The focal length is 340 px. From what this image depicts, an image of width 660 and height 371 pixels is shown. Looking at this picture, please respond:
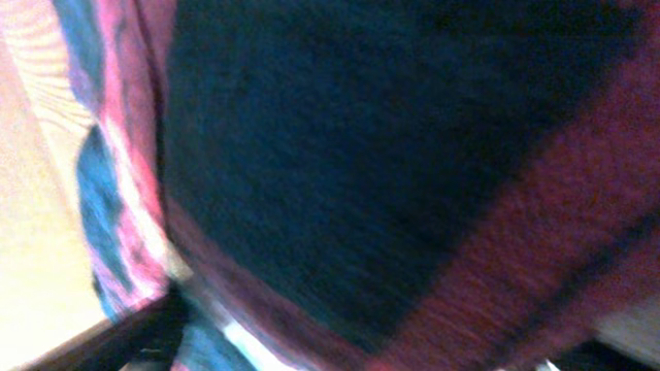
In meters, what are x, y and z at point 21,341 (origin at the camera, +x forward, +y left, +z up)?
(0.365, 0.342, -0.171)

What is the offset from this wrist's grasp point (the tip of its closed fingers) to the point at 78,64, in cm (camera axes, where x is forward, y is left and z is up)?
(8.3, 13.6, 10.0)

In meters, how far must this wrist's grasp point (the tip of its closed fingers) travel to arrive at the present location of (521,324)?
0.05

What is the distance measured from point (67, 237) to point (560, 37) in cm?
43.1

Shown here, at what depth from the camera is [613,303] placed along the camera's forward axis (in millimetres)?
72

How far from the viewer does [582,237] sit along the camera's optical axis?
0.221 ft

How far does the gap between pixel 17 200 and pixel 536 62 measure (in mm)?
421

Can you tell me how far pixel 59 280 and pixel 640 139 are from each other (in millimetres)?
471

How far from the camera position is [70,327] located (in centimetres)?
38.0

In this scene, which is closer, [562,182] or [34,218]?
[562,182]

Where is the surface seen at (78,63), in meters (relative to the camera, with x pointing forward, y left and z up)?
(0.178, 0.136, 0.066)

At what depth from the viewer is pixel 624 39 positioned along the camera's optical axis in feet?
0.19

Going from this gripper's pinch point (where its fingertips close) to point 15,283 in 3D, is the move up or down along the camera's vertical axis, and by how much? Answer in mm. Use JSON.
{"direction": "down", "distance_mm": 66}

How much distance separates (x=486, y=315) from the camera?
79 millimetres

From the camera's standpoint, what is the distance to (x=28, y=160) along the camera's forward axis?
0.30 m

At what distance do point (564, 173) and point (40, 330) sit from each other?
0.51 metres

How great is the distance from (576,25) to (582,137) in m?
0.02

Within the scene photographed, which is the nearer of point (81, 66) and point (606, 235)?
point (606, 235)

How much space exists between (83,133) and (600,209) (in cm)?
29.3

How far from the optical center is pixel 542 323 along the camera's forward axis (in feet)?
0.24

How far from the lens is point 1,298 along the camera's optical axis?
341 millimetres

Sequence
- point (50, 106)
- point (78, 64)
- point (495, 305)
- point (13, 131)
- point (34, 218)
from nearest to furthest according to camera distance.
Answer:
point (495, 305) < point (78, 64) < point (50, 106) < point (13, 131) < point (34, 218)

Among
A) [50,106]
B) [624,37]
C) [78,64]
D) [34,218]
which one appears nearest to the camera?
[624,37]

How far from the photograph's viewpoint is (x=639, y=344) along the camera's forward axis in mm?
74

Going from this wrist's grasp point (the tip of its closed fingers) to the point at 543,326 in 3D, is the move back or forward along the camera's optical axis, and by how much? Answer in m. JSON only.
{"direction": "back", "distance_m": 0.023}

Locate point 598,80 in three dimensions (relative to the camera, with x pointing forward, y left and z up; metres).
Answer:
(0.061, -0.049, 0.020)

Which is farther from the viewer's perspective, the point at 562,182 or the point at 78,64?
the point at 78,64
